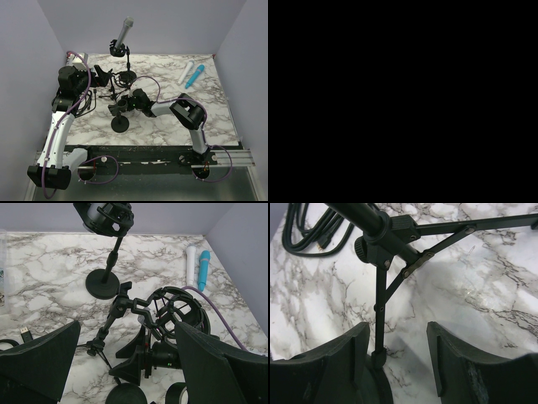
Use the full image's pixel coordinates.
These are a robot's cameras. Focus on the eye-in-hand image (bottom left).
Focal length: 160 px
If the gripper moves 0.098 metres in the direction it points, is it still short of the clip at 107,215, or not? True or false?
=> True
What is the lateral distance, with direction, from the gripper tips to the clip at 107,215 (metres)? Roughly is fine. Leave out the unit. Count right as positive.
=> -0.03
